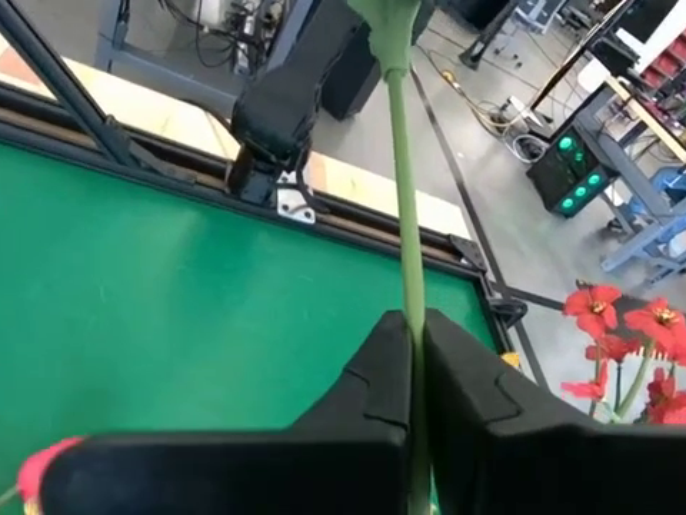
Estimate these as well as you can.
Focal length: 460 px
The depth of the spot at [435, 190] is 9.0 feet.
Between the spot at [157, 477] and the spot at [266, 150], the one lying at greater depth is the spot at [266, 150].
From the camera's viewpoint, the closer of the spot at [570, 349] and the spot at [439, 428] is the spot at [439, 428].
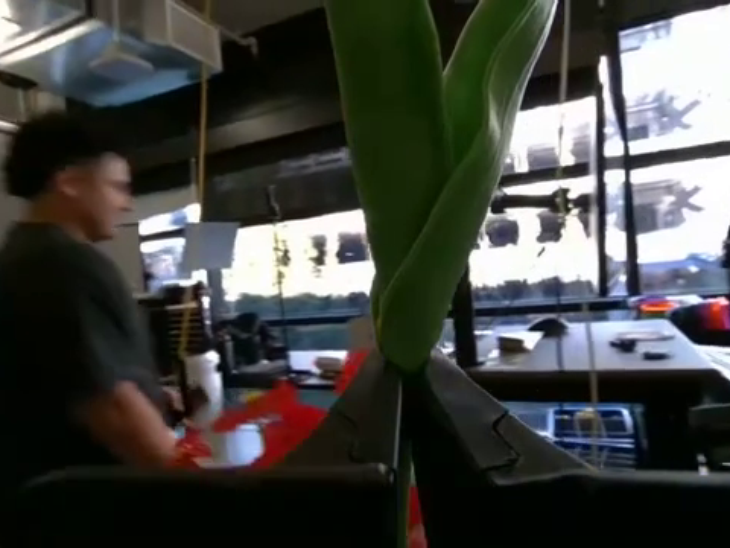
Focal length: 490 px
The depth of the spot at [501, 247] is 10.2 feet.
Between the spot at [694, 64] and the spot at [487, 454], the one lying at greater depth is the spot at [694, 64].
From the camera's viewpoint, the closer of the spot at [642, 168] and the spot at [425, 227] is the spot at [425, 227].
